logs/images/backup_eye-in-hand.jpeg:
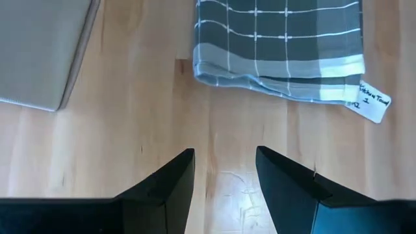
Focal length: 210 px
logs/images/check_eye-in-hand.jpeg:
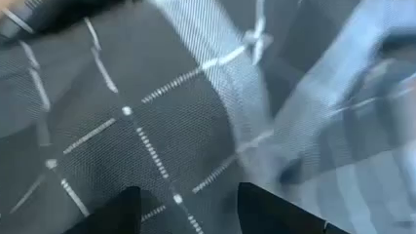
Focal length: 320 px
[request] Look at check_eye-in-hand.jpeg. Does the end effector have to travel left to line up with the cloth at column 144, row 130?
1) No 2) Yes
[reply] 2
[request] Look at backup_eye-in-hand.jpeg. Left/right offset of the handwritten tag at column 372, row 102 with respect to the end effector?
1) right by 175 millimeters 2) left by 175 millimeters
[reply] 1
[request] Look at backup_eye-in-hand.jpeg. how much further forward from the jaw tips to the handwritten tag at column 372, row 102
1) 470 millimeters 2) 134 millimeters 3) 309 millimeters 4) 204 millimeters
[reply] 2
